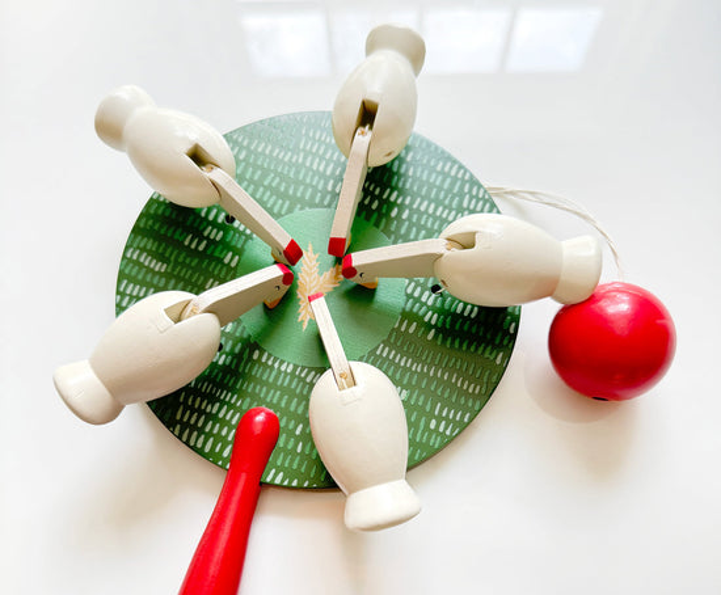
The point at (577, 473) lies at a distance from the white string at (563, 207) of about 90 millimetres.
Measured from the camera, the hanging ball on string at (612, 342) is 235 millimetres away.
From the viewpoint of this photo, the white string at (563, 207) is 282 millimetres away.
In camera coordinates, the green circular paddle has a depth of 262 millimetres.
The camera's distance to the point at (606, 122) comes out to 297 millimetres.
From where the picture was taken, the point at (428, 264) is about 247 millimetres away.
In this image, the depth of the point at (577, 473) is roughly 255 millimetres.
